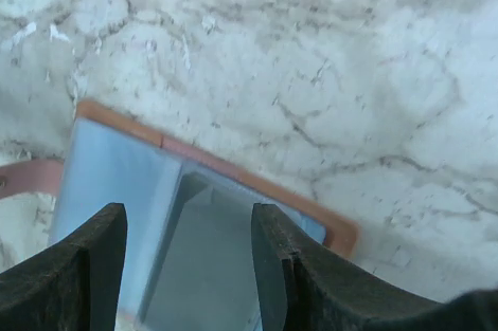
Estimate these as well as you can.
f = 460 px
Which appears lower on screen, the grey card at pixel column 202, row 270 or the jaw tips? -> the grey card at pixel column 202, row 270
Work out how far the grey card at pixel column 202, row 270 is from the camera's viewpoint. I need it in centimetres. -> about 21 centimetres
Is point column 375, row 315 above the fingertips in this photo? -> no
